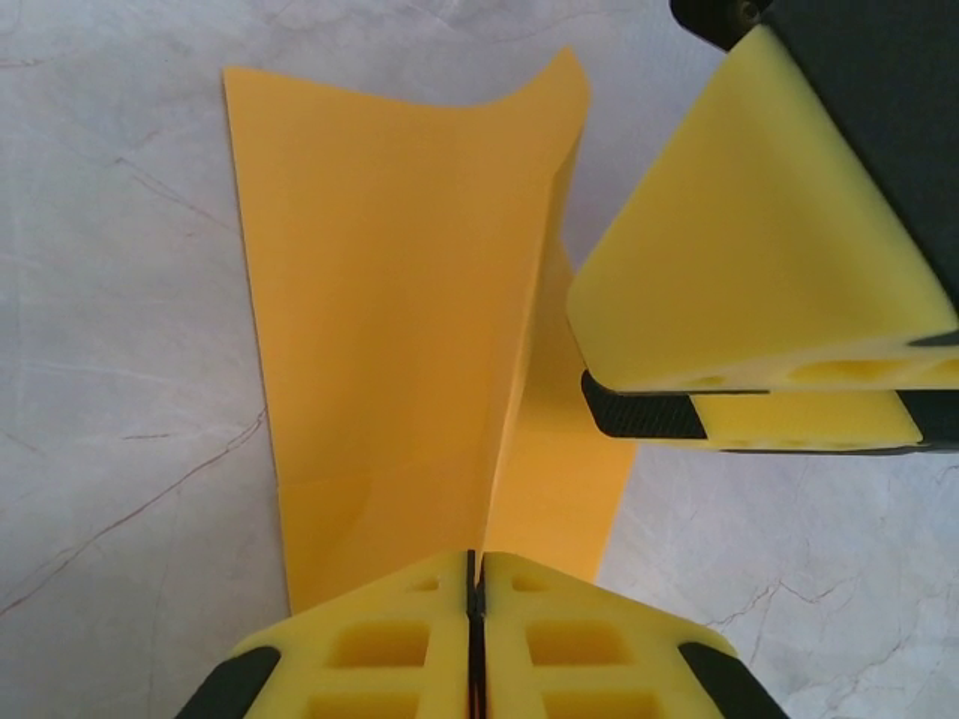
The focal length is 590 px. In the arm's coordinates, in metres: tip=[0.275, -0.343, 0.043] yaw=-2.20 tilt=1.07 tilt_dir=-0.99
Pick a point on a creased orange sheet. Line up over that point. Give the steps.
Creased orange sheet: at (400, 220)
Spot straight below the gripper: (402, 601)
Gap right in the image: about -0.008 m
Gap up in the image: about 0.087 m
Image right, in the arm's axes = (cos(yaw), sin(yaw)) = (cos(-2.20), sin(-2.20)) = (-0.589, -0.808)
Image up, in the arm's axes = (-sin(yaw), cos(yaw)) = (0.808, -0.589)
Move = gap right * image right + gap up * image up = -0.008 * (-0.589, -0.808) + 0.087 * (0.808, -0.589) = (0.075, -0.045) m
New position = tip + move = (0.275, -0.343) + (0.075, -0.045) = (0.350, -0.388) m
Distance to move = sqrt(0.075^2 + (-0.045)^2) = 0.087 m
Already lined up (within 0.02 m)? 0.087 >= 0.02, so no
